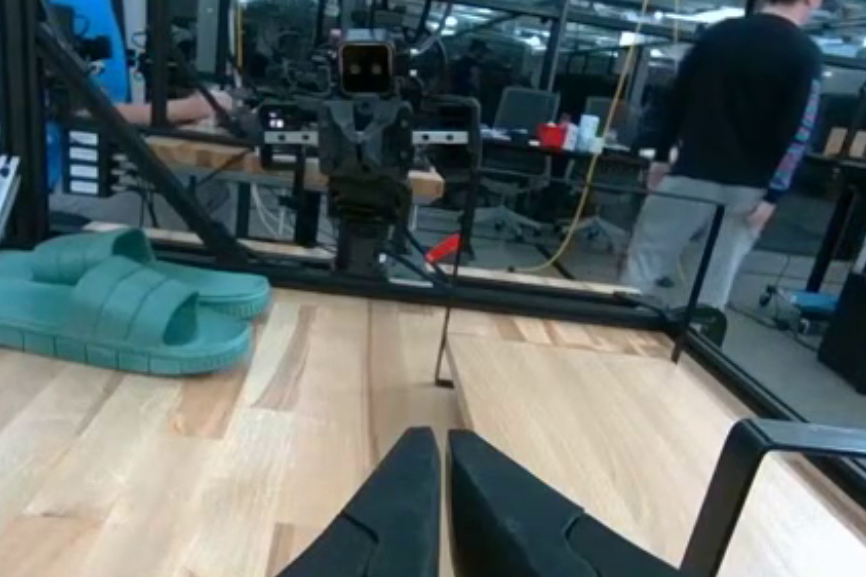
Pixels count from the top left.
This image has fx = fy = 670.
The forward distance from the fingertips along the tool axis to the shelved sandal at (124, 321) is 0.372 m.
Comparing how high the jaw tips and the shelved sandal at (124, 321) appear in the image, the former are lower.
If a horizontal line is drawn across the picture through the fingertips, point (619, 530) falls below it.
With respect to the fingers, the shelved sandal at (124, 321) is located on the left.
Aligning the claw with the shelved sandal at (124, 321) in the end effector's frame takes 0.212 m to the left and 0.106 m down.
